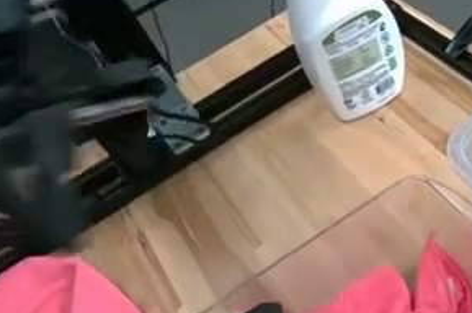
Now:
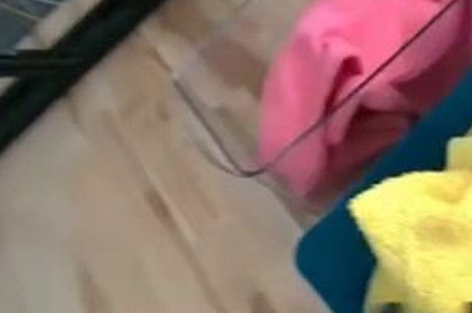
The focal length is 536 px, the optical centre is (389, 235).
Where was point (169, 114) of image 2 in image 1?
out of view
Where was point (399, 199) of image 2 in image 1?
out of view
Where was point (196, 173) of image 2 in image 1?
out of view
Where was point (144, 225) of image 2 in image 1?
out of view
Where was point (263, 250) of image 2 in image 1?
out of view
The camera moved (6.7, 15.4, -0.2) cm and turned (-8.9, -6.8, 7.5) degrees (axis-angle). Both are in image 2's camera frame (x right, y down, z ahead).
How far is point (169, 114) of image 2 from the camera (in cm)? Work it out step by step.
Match in image 1: out of view, so can't triangulate
Estimated depth ≈ 56.2 cm
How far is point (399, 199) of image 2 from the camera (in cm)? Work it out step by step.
Match in image 1: out of view, so can't triangulate
Estimated depth ≈ 30.6 cm
